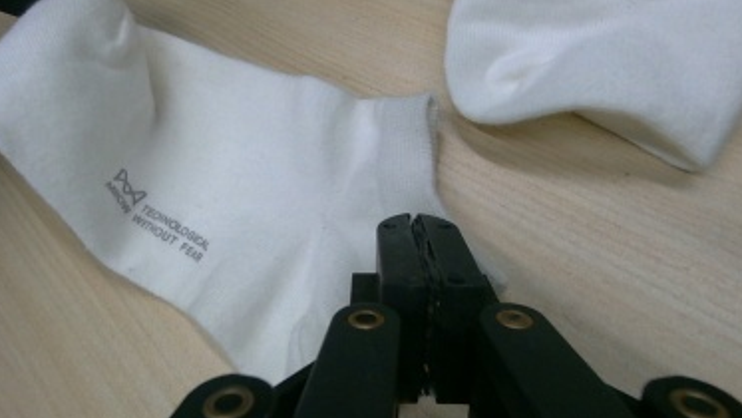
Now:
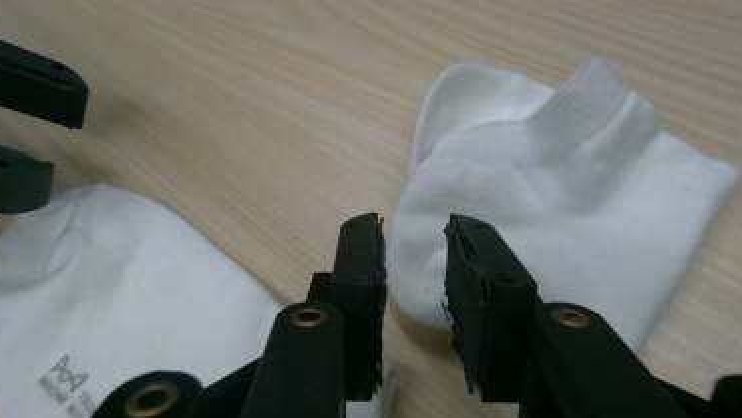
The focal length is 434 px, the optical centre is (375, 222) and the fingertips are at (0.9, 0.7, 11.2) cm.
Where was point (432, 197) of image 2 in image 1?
[489, 0]
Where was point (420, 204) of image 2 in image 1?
[476, 10]
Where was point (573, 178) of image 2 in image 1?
out of view
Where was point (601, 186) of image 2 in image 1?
out of view
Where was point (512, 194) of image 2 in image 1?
out of view
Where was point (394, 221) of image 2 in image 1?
[450, 32]
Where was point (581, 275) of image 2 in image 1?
[664, 52]
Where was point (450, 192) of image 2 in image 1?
out of view
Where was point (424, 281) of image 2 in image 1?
[487, 87]
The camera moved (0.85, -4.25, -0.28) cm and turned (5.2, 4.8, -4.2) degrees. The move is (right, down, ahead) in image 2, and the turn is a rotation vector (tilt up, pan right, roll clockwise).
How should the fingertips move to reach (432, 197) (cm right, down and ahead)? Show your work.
Match in image 1: (489, 0)
Lens distortion: small
Corrected for the turn = (489, 0) rotated by (-5.2, -4.8, 4.2) degrees = (461, 58)
Disparity in y = 58 − 197 = -139 px
Pixels from centre = 58 − 222 = -164 px
Depth = (focal length × move down − pixels from centre × move ahead) / disparity = (434 × (-4.25) − (-164) × (-0.28)) / (-139) = (-1844.5 − 45.92) / (-139) = -1890.42 / (-139) = 13.6 cm
Right of the camera = (x − centre x) × depth / focal length = (432 − 375) × 13.6 / 434 = 1.8 cm
Down from the camera = (y − centre y) × depth / focal length = (197 − 222) × 13.6 / 434 = -0.8 cm
Offset = (right, down, depth) − fingertips = (1.8, -0.8, 13.6) − (0.9, 0.7, 11.2) = (0.9, -1.5, 2.4) cm
Is that point where the fingertips would close? no
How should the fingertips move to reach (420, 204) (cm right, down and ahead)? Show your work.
Match in image 1: (476, 10)
Lens distortion: small
Corrected for the turn = (476, 10) rotated by (-5.2, -4.8, 4.2) degrees = (448, 66)
Disparity in y = 66 − 204 = -138 px
Pixels from centre = 66 − 222 = -156 px
Depth = (focal length × move down − pixels from centre × move ahead) / disparity = (434 × (-4.25) − (-156) × (-0.28)) / (-138) = (-1844.5 − 43.68) / (-138) = -1888.18 / (-138) = 13.7 cm
Right of the camera = (x − centre x) × depth / focal length = (420 − 375) × 13.7 / 434 = 1.4 cm
Down from the camera = (y − centre y) × depth / focal length = (204 − 222) × 13.7 / 434 = -0.6 cm
Offset = (right, down, depth) − fingertips = (1.4, -0.6, 13.7) − (0.9, 0.7, 11.2) = (0.5, -1.3, 2.5) cm
Is that point where the fingertips would close? no
